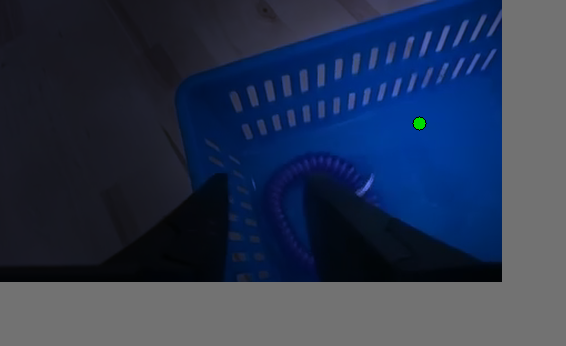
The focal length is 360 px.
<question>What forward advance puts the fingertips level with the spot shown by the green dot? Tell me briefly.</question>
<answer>Still 6.5 cm.</answer>
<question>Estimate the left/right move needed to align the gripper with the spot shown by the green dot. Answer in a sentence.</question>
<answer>It's 7.4 cm right.</answer>
